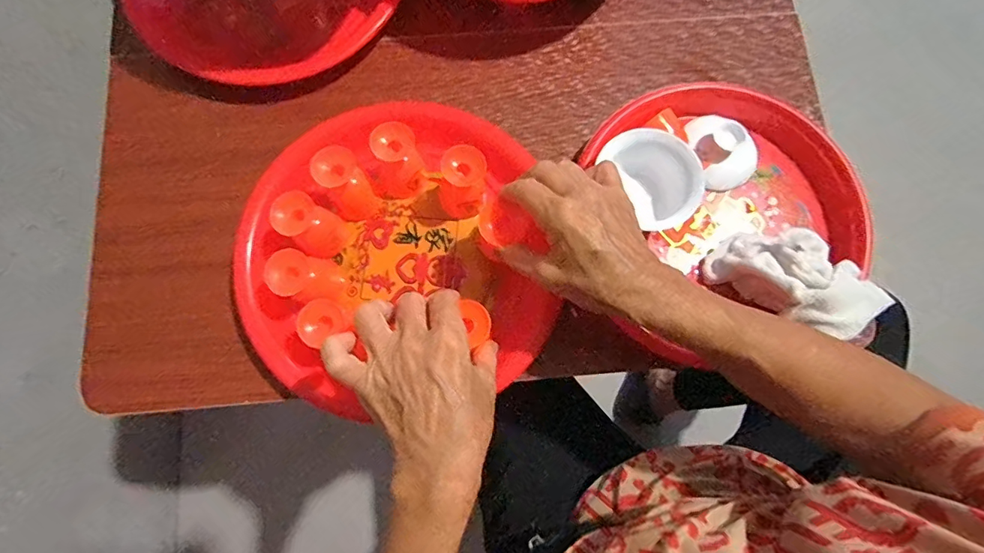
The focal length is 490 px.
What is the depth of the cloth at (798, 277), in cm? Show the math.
Edge pixels: (722, 240), (885, 311)
Actual size ≈ 14.0 cm
Size in pixels = √((885 − 722)² + (311 − 240)²) = 178 px
Distance from the camera = focal length × actual size ÷ size in pixels = 490 × 14.0 ÷ 178 = 38.5 cm
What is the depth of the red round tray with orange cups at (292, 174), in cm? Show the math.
Edge pixels: (234, 299), (560, 301)
Actual size ≈ 25.5 cm
Size in pixels = √((560 − 234)² + (301 − 299)²) = 326 px
Distance from the camera = focal length × actual size ÷ size in pixels = 490 × 25.5 ÷ 326 = 38.3 cm
